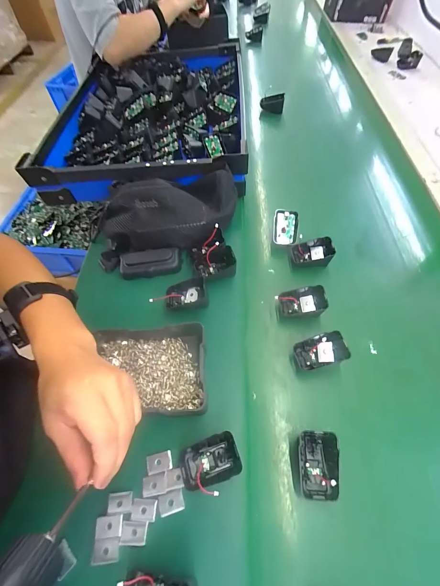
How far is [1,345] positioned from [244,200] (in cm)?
49.0

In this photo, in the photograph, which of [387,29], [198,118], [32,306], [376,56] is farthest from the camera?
[387,29]

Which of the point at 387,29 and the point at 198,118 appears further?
the point at 387,29

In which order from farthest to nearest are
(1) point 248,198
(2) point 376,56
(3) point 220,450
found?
1. (2) point 376,56
2. (1) point 248,198
3. (3) point 220,450

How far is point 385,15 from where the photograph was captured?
3.894 feet

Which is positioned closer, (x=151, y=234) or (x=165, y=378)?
(x=165, y=378)

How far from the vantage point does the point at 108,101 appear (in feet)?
2.430

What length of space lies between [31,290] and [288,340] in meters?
0.347

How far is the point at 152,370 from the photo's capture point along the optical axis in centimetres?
38.0

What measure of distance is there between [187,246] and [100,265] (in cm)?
16.4

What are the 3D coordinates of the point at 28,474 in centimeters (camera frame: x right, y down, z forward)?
(-21.4, 20.3, 30.8)

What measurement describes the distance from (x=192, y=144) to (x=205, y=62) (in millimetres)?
454

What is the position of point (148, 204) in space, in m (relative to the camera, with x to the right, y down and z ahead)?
(-0.128, -0.159, 0.491)

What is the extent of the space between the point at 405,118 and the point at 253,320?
0.975 meters

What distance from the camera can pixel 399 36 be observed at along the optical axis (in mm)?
1025

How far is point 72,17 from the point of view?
759mm

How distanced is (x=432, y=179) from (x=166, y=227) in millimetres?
598

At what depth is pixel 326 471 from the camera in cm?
32.1

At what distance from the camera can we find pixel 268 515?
0.305m

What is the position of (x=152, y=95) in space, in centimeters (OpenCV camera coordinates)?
(-17.4, -50.7, 70.4)

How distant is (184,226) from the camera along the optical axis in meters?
0.482

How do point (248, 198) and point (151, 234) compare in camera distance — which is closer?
point (151, 234)

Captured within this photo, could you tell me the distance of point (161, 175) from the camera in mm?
542
